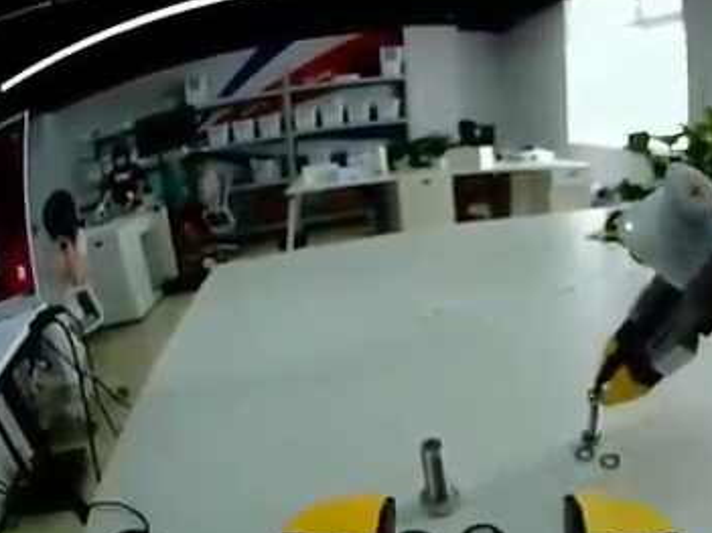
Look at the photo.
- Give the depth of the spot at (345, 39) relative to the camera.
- Roughly 537.8 cm
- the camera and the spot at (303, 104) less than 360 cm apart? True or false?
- False
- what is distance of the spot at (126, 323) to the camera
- Roughly 326.5 cm
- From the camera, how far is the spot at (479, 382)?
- Roughly 46.7 cm
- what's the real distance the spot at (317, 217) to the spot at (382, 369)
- Roughly 470.7 cm
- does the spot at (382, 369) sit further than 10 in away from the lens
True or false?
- True
